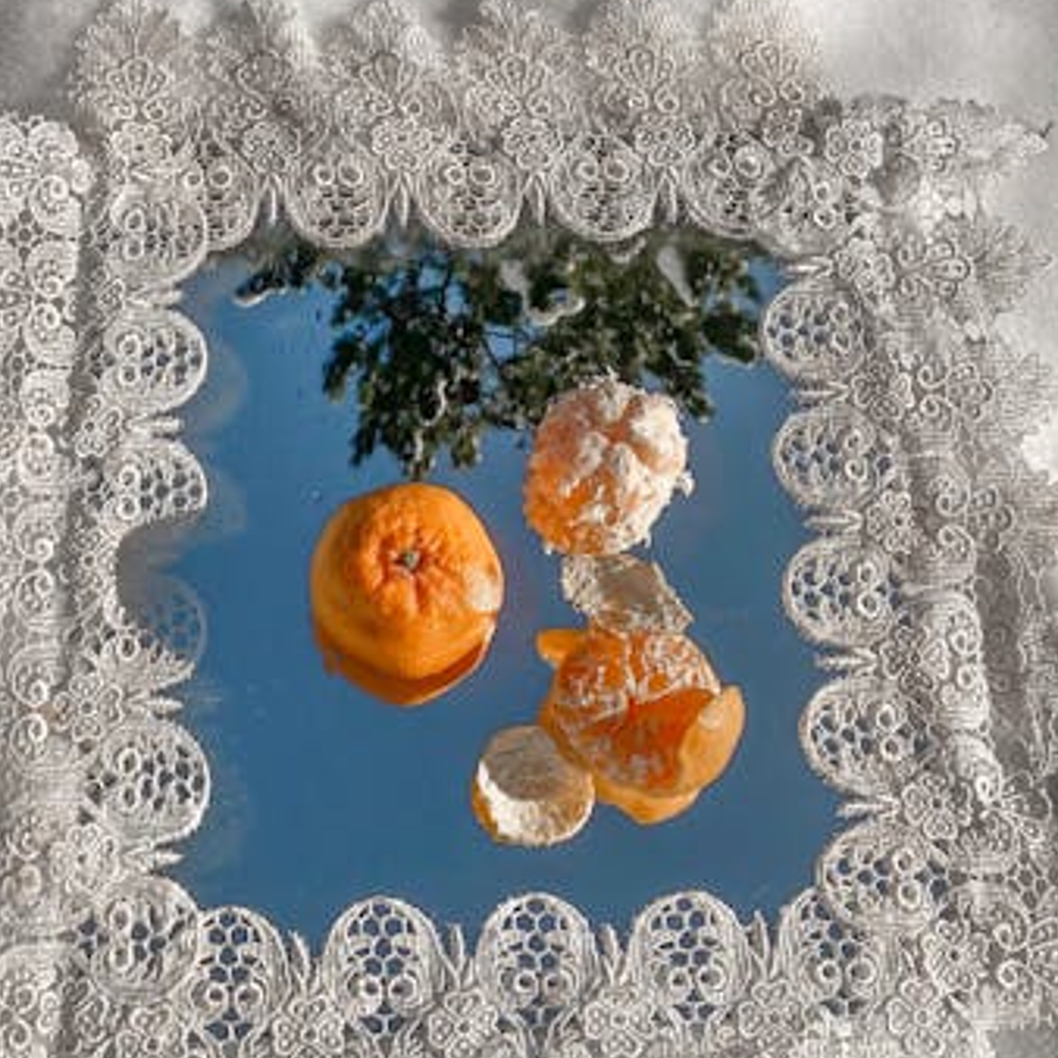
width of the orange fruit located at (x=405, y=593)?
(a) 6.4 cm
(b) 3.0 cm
a

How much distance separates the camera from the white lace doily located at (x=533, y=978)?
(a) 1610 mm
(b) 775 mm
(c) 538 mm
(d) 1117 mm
b

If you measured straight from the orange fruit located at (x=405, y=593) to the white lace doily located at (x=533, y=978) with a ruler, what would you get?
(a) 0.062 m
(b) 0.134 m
b

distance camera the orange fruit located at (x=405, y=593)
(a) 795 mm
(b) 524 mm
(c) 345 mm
a

